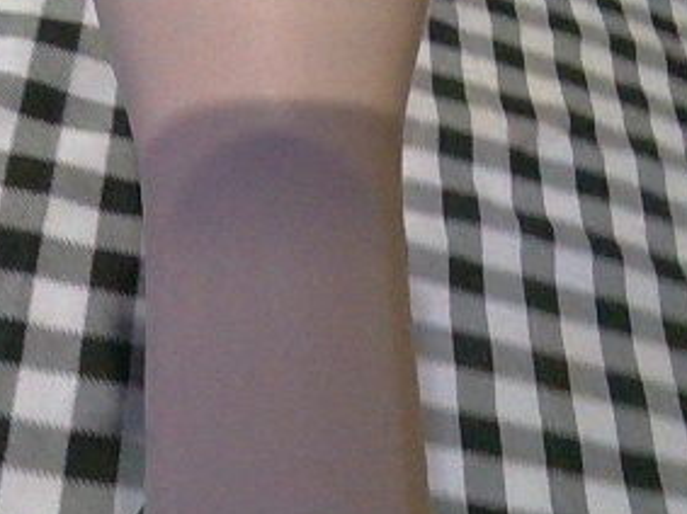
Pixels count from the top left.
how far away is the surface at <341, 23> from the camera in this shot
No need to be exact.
9 centimetres

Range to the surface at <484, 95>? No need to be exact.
28 centimetres

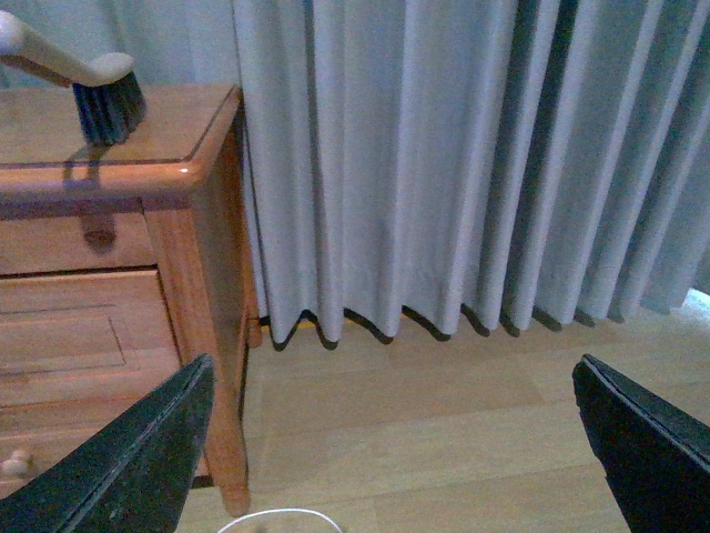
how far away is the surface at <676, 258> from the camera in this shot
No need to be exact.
99 centimetres

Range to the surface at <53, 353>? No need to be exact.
44 centimetres

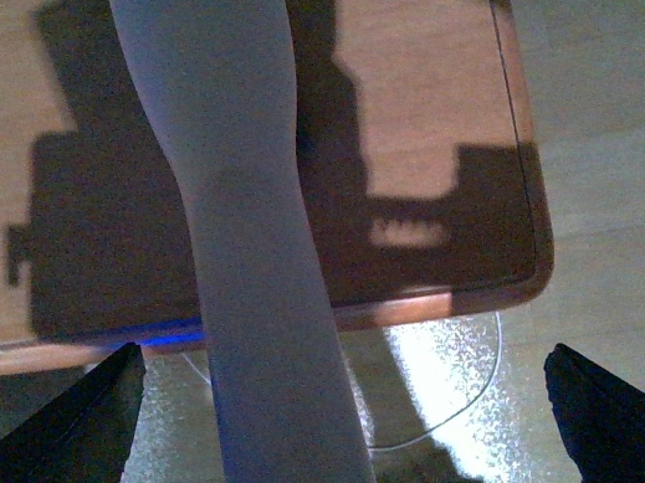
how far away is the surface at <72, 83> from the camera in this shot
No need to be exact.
16 centimetres

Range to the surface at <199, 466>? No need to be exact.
67 centimetres

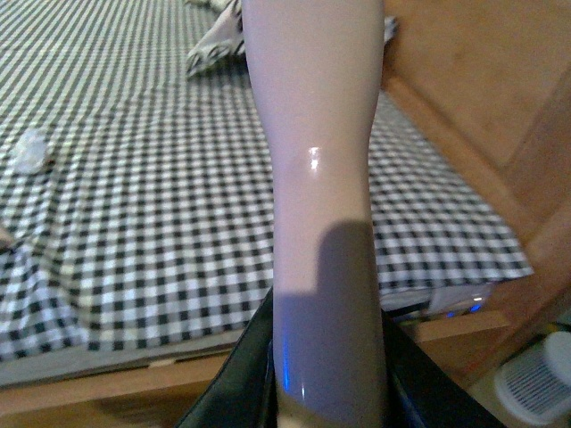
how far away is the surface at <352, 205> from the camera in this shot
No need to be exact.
8 centimetres

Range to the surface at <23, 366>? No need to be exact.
33 centimetres

